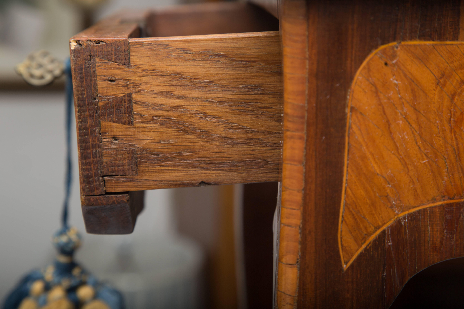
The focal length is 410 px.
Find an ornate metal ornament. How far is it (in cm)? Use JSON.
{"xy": [40, 68], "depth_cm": 22.5}
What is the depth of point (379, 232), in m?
0.165
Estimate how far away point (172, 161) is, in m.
0.176
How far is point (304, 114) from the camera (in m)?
0.153
